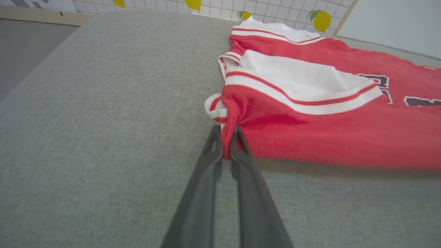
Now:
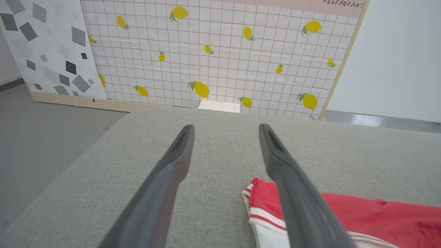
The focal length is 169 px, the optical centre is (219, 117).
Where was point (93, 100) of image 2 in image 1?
[60, 13]
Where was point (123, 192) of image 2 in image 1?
[82, 108]
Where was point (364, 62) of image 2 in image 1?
out of view
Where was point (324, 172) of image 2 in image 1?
hidden
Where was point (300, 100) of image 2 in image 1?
[311, 18]
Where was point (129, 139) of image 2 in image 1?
[90, 46]
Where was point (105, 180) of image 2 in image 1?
[59, 94]
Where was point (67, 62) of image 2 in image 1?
out of view
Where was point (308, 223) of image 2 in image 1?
on the gripper
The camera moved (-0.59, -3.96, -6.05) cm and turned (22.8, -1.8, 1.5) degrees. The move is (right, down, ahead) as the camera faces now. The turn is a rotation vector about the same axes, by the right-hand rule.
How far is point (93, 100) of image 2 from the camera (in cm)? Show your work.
In image 1: (60, 13)
Lens distortion: too large to triangulate
Depth by eye ~ 104.9 cm
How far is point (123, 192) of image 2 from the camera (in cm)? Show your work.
In image 1: (82, 108)
Lens distortion: small
Without the rotation = (82, 108) rotated by (-22.8, 1.8, -1.5) degrees = (83, 181)
Parallax in x = 83 - 123 = -40 px
Pixels from centre = 83 - 219 = -136 px
Depth = (focal length * move right - pixels from centre * move ahead) / parallax = (169 * (-0.59) - (-136) * (-6.05)) / (-40) = (-99.71 - 822.8) / (-40) = -922.51 / (-40) = 23.1 cm
